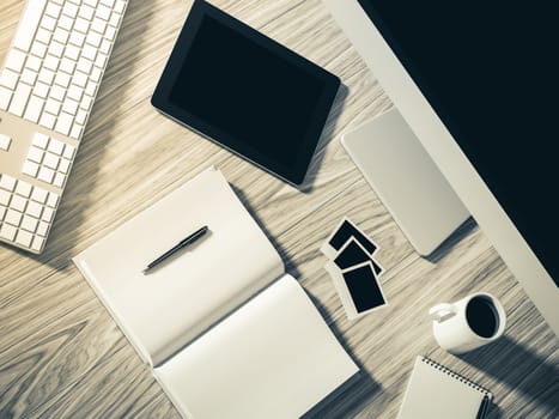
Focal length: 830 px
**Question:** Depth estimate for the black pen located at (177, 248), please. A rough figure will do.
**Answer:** 49 in

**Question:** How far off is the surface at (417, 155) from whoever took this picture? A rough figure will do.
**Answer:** 54 in

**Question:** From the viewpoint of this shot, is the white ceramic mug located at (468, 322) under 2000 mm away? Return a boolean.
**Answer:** true

